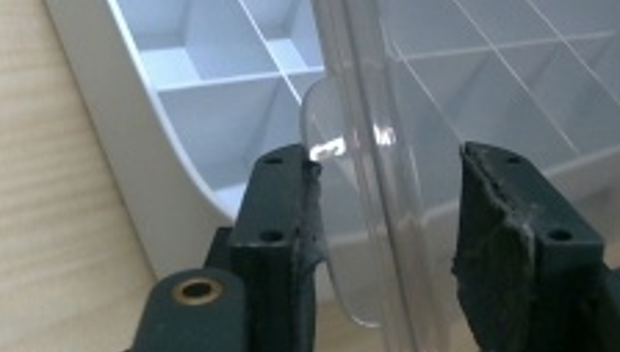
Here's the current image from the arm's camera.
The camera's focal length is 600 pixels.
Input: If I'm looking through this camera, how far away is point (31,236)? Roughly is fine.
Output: I'd estimate 22 centimetres.
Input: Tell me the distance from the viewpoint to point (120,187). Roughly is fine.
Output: Roughly 23 centimetres.
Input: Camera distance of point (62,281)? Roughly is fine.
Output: Looks like 21 centimetres.
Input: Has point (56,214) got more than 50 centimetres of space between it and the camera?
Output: no
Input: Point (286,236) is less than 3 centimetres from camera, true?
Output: no
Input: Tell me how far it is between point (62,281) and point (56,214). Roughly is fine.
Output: The distance is about 3 centimetres.
